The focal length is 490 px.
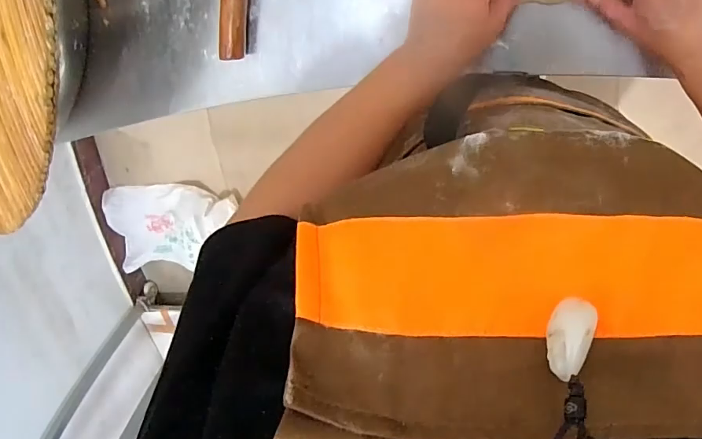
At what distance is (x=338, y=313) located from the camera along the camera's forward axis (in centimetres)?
18.4

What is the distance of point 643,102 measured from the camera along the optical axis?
3.466 ft

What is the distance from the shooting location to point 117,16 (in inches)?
21.30

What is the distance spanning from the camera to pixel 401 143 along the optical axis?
1.131ft

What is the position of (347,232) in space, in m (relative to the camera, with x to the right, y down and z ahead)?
(-0.001, 0.005, 0.207)

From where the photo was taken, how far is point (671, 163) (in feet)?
0.625

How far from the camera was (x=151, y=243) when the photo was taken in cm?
175.4

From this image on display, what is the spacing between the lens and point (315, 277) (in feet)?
0.642

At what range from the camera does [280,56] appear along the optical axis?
19.63 inches

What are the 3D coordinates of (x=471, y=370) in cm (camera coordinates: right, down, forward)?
(4.2, 5.5, 16.5)

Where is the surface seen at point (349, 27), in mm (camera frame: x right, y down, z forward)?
(-11, -191, 463)

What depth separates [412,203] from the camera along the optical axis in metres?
0.212
